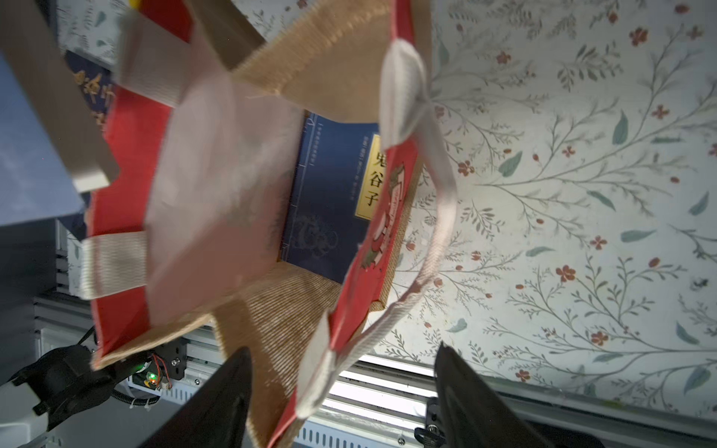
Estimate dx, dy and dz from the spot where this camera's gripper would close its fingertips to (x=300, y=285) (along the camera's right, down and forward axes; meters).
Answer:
(-0.049, 0.011, 0.160)

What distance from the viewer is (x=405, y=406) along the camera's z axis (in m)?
0.358

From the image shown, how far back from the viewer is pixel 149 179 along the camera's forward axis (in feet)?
0.588

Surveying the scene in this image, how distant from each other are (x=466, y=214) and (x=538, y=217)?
0.082 metres

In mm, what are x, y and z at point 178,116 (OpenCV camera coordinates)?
(-120, -68, 178)

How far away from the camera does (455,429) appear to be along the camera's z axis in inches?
3.21

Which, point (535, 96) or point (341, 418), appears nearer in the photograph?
point (535, 96)

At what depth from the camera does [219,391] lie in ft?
0.238

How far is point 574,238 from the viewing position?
30.2 centimetres

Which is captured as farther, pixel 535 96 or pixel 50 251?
pixel 50 251

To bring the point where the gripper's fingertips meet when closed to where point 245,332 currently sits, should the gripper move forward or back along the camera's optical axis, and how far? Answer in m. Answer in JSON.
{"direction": "forward", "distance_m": 0.078}

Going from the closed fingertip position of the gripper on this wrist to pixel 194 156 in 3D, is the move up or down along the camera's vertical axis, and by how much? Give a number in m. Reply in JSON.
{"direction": "up", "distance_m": 0.097}

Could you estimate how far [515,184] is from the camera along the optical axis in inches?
12.40

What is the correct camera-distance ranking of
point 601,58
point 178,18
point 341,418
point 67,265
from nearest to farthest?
point 178,18 → point 601,58 → point 341,418 → point 67,265

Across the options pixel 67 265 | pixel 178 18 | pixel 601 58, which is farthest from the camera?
pixel 67 265

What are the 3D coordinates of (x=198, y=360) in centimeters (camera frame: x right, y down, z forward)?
(-26.6, 23.3, 44.7)

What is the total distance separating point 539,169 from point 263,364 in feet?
1.168

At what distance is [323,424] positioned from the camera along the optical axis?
15.31 inches

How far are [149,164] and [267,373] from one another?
0.157 m

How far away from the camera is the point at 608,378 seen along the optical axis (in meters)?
0.299

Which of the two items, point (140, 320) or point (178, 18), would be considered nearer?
point (178, 18)

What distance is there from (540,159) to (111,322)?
0.444m

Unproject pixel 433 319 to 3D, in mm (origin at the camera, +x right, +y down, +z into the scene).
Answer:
(118, 127, 345)

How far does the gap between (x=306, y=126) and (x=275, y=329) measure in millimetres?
205

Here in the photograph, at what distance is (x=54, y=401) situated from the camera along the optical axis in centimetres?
32.9

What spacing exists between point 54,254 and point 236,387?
0.754m

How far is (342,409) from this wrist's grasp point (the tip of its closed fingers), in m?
0.360
